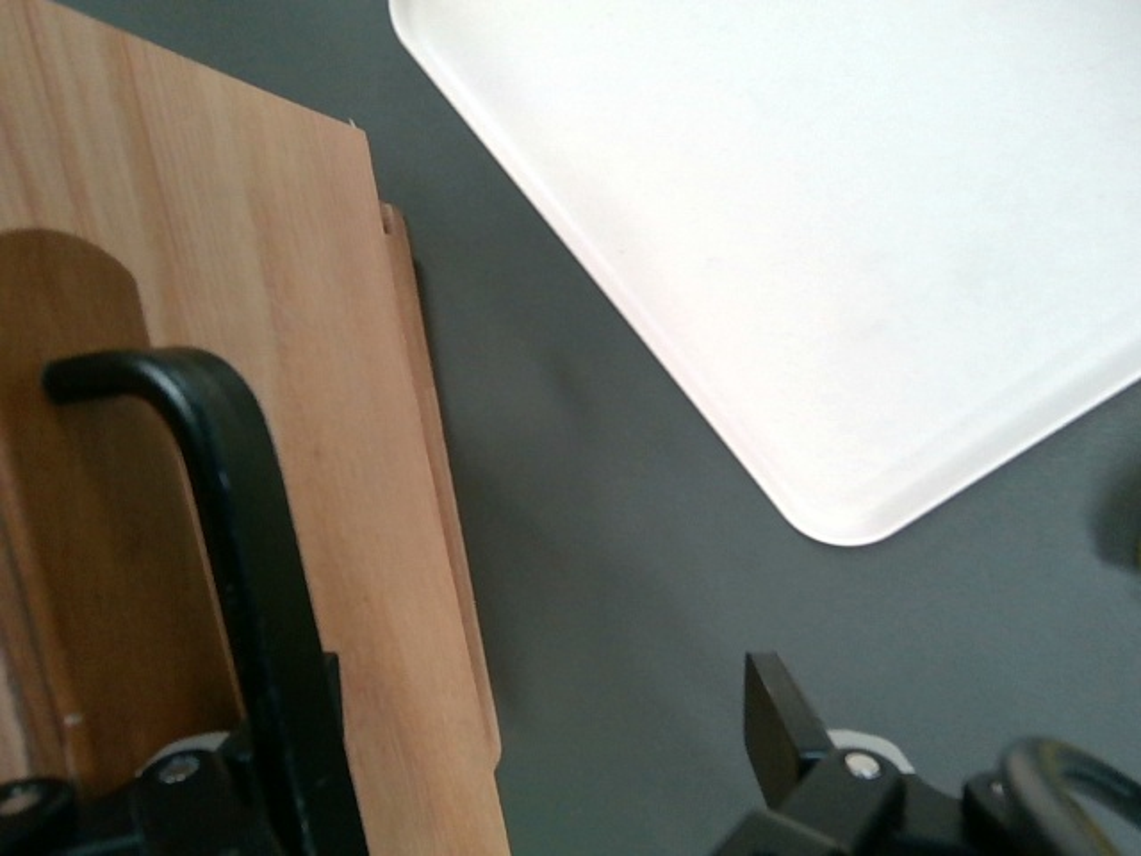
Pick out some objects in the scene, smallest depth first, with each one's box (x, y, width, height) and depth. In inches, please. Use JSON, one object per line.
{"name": "wooden box", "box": [0, 0, 506, 854], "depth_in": 5.7}
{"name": "white tray", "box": [390, 0, 751, 544], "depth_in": 12.2}

